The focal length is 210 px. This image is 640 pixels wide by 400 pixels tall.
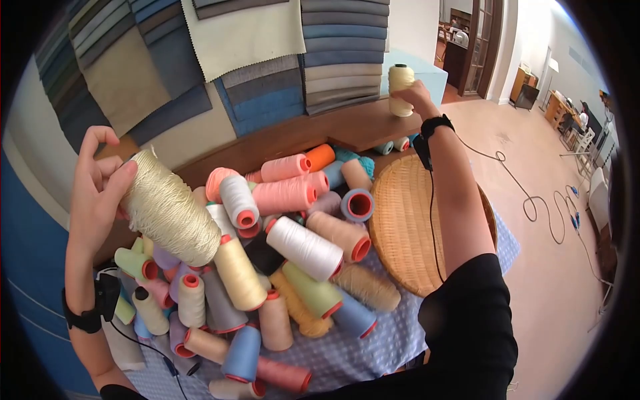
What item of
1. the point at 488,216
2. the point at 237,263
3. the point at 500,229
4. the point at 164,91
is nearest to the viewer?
the point at 237,263

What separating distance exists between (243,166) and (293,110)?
19.8cm

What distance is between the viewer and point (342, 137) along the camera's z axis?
17.61 inches

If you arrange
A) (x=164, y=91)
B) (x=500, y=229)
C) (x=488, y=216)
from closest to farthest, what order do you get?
(x=164, y=91) < (x=488, y=216) < (x=500, y=229)

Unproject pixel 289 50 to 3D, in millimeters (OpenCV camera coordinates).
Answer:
(-46, -313, 346)

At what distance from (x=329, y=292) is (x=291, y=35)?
47.1 cm

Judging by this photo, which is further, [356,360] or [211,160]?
[211,160]

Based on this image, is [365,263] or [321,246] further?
[365,263]

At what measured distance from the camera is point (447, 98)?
2.510 metres

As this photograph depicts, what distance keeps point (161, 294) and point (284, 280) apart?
252 millimetres

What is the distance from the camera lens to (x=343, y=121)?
0.472m

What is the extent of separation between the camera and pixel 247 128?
0.502 meters

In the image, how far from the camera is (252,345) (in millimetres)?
256

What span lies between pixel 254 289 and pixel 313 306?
91mm

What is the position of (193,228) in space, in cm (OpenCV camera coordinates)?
(-11.3, 2.8, 17.0)

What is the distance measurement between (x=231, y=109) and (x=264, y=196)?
0.265m

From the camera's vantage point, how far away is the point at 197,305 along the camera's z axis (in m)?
0.261

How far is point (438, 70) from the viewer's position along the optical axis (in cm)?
62.8

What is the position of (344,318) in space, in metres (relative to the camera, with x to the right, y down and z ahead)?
(0.054, 0.198, 0.298)

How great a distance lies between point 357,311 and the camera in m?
0.294

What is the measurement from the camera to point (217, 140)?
475mm

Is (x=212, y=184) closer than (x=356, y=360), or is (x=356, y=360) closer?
(x=356, y=360)

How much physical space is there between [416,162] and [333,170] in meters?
0.194
